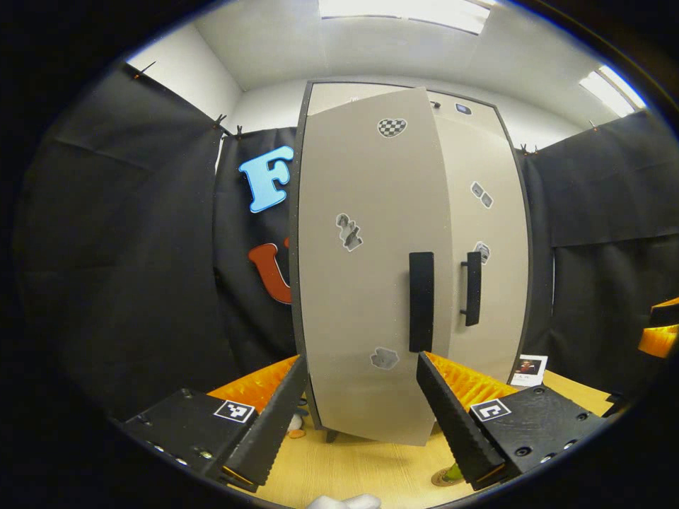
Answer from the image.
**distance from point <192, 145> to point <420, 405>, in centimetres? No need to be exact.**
114 centimetres.

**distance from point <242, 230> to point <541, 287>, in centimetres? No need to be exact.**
156 centimetres.

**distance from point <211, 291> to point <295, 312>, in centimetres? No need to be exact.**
67 centimetres.

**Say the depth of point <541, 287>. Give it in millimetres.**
876 millimetres.

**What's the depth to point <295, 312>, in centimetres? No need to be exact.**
39 centimetres.

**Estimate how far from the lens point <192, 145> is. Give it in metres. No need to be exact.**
0.67 metres.

